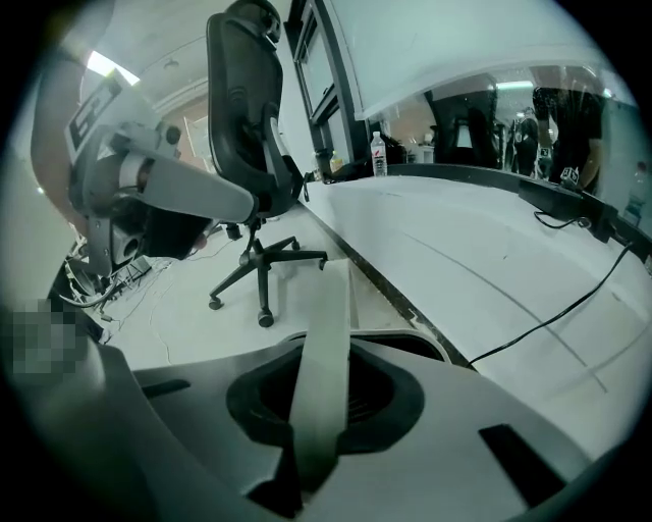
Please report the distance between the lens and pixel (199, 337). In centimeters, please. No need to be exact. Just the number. 55
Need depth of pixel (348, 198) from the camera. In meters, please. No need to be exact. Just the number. 0.59
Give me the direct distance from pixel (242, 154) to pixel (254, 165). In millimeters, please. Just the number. 50
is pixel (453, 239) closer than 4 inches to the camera no
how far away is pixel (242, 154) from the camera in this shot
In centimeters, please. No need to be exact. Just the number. 37
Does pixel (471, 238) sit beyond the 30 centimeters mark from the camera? no
